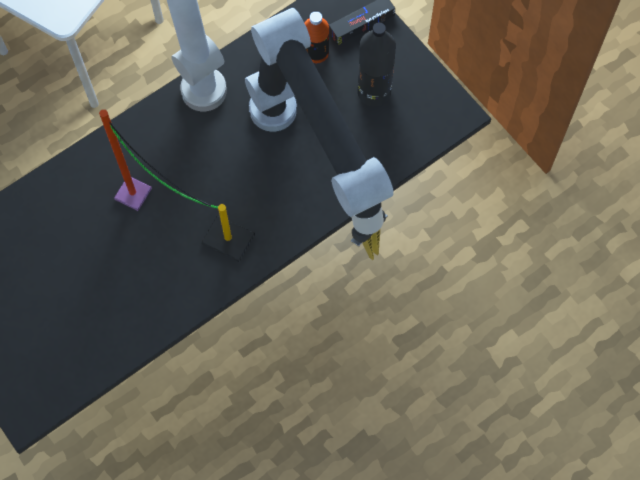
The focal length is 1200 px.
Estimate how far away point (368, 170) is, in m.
2.518
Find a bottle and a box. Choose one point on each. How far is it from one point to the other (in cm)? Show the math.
Bottle: pixel (318, 37), depth ≈ 304.9 cm
Box: pixel (361, 20), depth ≈ 316.8 cm
Difference in the image plane ≈ 13.0 cm
Depth difference = 316.8 − 304.9 = 11.9 cm
Distance = √(difference in the image plane² + depth difference²) = √(13.0² + 11.9²) = 17.6 cm
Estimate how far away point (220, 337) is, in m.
3.710
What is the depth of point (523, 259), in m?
3.800
